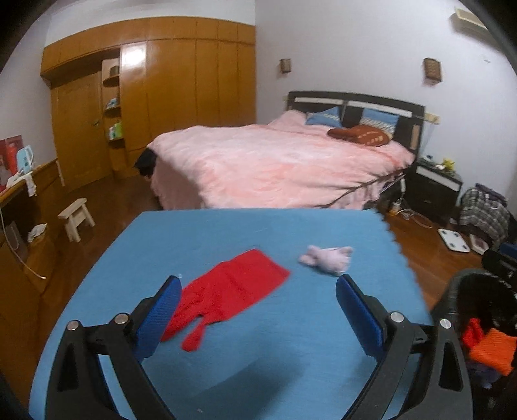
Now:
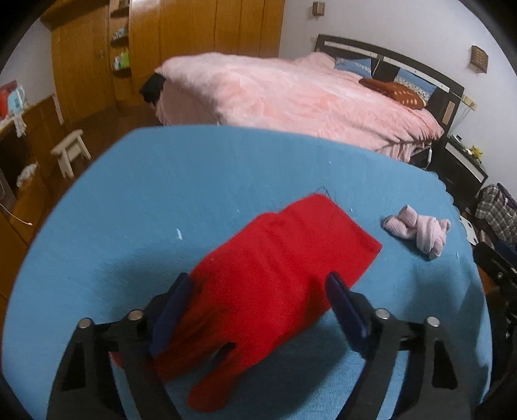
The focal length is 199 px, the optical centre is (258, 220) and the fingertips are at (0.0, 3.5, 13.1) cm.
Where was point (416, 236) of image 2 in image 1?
[319, 263]
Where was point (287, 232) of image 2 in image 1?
[233, 270]
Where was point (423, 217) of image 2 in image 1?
[324, 250]
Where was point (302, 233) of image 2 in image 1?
[239, 270]
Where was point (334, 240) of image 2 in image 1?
[258, 272]
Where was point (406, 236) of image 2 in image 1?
[313, 263]
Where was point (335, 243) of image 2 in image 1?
[258, 273]
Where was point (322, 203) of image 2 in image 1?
[254, 254]
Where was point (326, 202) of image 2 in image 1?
[257, 253]
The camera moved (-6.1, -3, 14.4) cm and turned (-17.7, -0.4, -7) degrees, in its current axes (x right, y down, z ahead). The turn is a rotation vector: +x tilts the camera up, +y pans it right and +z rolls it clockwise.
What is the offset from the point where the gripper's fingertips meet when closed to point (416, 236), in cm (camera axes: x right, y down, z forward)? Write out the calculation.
Match in image 1: (319, 263)
Lens distortion: too large to triangulate
Depth by eye ≈ 14.5 cm
Right of the camera ≈ 15.1 cm
Down from the camera ≈ 1.6 cm
From the fingertips = (right, down, depth) - fingertips = (15.1, 1.6, 14.5) - (0.0, 3.5, 13.1) = (15.1, -1.9, 1.4) cm
If I closed now, would that point be between the fingertips? no
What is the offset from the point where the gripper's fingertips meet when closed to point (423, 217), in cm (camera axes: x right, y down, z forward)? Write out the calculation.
Match in image 1: (324, 250)
Lens distortion: too large to triangulate
Depth by eye ≈ 14.2 cm
Right of the camera ≈ 15.9 cm
Down from the camera ≈ -0.3 cm
From the fingertips = (right, down, depth) - fingertips = (15.9, -0.3, 14.2) - (0.0, 3.5, 13.1) = (15.9, -3.8, 1.1) cm
If I closed now, would that point be between the fingertips? no
